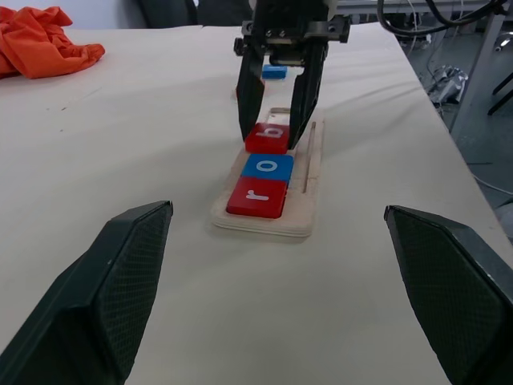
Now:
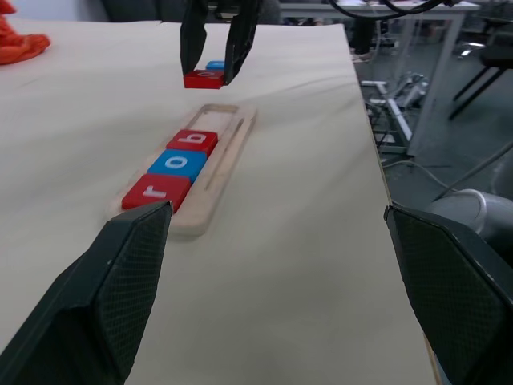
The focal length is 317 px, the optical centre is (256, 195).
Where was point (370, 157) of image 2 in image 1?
[454, 158]
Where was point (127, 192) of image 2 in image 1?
[225, 196]
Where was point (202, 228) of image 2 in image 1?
[308, 232]
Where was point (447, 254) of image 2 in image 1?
on the gripper
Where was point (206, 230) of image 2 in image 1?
[310, 233]
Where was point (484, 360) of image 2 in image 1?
on the gripper
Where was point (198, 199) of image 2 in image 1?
[297, 202]
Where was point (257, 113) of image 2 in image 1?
[327, 115]
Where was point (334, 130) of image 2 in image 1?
[408, 130]
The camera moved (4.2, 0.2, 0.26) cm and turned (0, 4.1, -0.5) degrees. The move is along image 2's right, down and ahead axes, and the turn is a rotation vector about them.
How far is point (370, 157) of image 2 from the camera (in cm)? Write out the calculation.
Match in image 1: (454, 158)
Lens distortion: small
With the camera's turn undone = (454, 158) rotated by (0, -4.1, 0.5) degrees = (424, 161)
Shift in x = 424 - 370 = 54 px
Pixels from centre = 424 - 256 = 168 px
Depth = (focal length × move right - pixels from centre × move ahead) / shift = (317 × 4.2 - 168 × 0.26) / 54 = (1331.4 - 43.68) / 54 = 1287.72 / 54 = 23.8 cm
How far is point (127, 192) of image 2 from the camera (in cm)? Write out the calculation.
Match in image 1: (225, 196)
Lens distortion: small
With the camera's turn undone = (225, 196) rotated by (0, -4.1, 0.5) degrees = (202, 196)
Shift in x = 202 - 127 = 75 px
Pixels from centre = 202 - 256 = -54 px
Depth = (focal length × move right - pixels from centre × move ahead) / shift = (317 × 4.2 - (-54) × 0.26) / 75 = (1331.4 - (-14.04)) / 75 = 1345.44 / 75 = 17.9 cm
